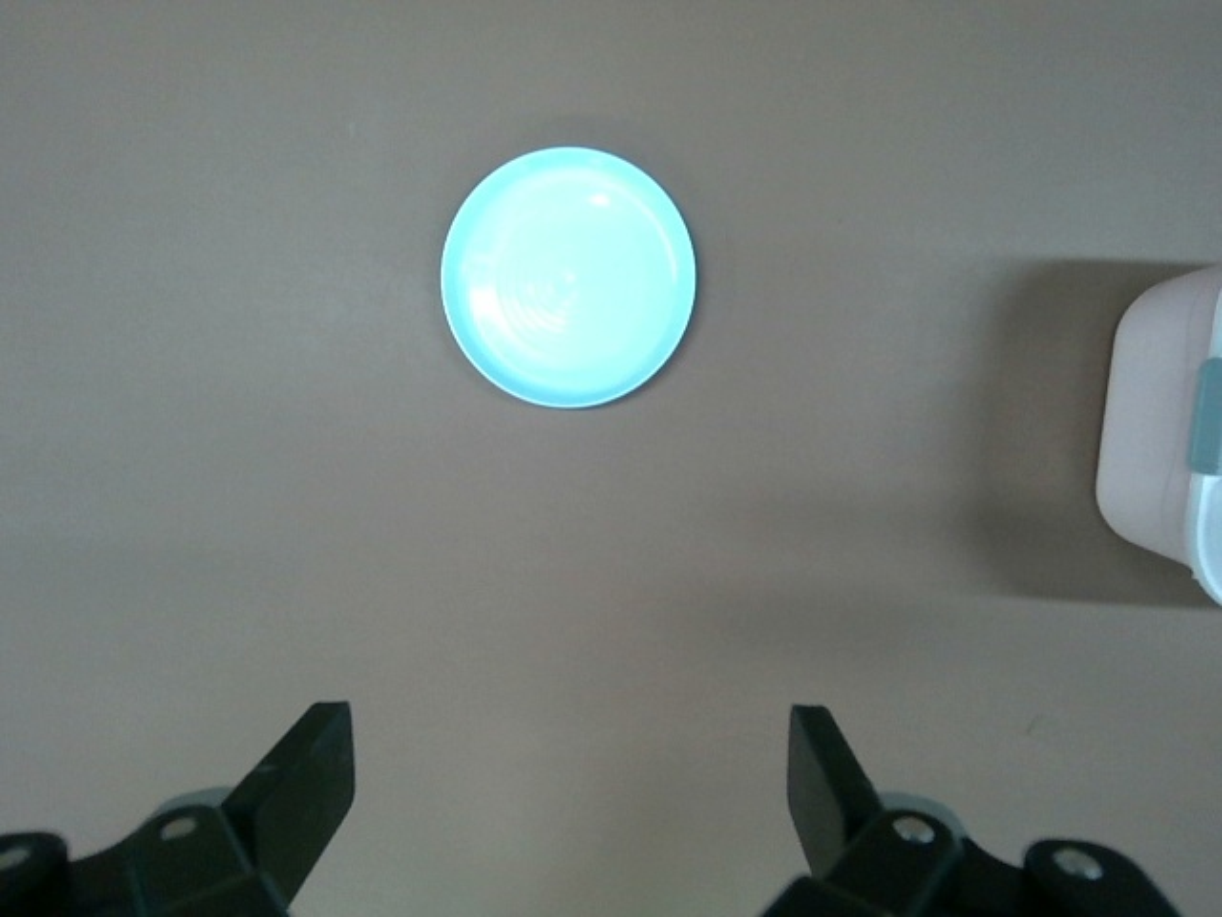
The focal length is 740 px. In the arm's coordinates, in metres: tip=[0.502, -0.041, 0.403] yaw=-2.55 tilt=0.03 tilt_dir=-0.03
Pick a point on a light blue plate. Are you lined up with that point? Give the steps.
Light blue plate: pixel (566, 258)
Going straight down, the gripper lands at: (616, 509)
Error right in the image ≈ -0.033 m
Error up in the image ≈ 0.189 m
Image right, in the arm's axes = (cos(yaw), sin(yaw)) = (cos(-2.55), sin(-2.55)) = (-0.830, -0.558)
Image up, in the arm's axes = (-sin(yaw), cos(yaw)) = (0.558, -0.830)
Move = error right × image right + error up × image up = -0.033 × (-0.830, -0.558) + 0.189 × (0.558, -0.830) = (0.133, -0.138) m
Target = tip + move = (0.502, -0.041) + (0.133, -0.138) = (0.635, -0.179) m
Length of the move = √(0.133² + (-0.138)²) = 0.192 m
Lined up (within 0.02 m)? 0.192 ≥ 0.02, so no
